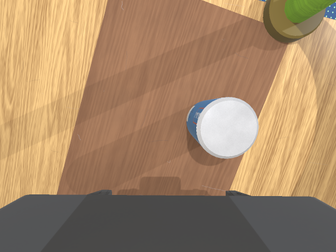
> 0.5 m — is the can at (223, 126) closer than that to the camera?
Yes.
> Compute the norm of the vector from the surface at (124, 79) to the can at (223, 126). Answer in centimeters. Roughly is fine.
19 cm.
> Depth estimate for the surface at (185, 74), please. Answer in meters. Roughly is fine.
0.29 m.
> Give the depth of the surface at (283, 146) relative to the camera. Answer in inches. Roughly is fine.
12 in.
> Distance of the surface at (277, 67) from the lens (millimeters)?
294 mm.
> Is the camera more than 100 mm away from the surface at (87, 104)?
Yes.
